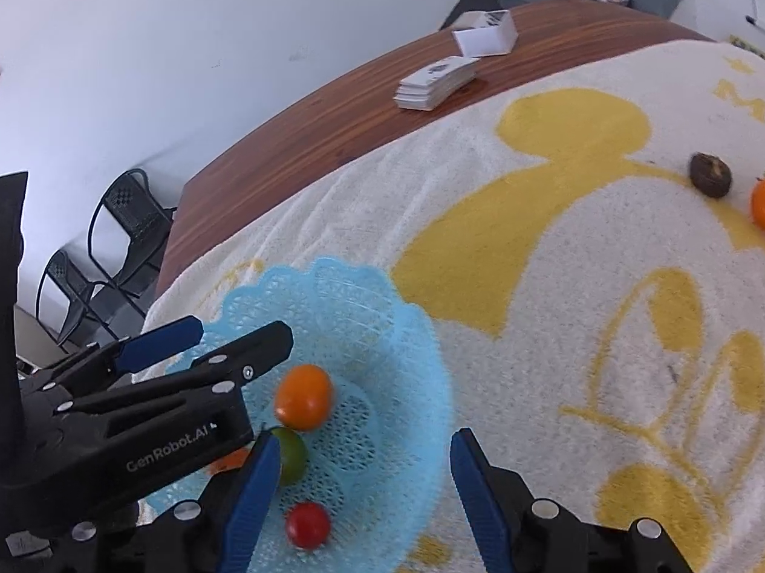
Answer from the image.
Input: Is the width of the orange fruit at 306,391 under 2 cm?
Output: No
Input: Relative to the green fruit at 292,446, how far left/right, up/down and forward/back is the orange fruit at 306,391, using the camera's directions?
Output: Right 0.7 cm, up 3.0 cm, forward 1.2 cm
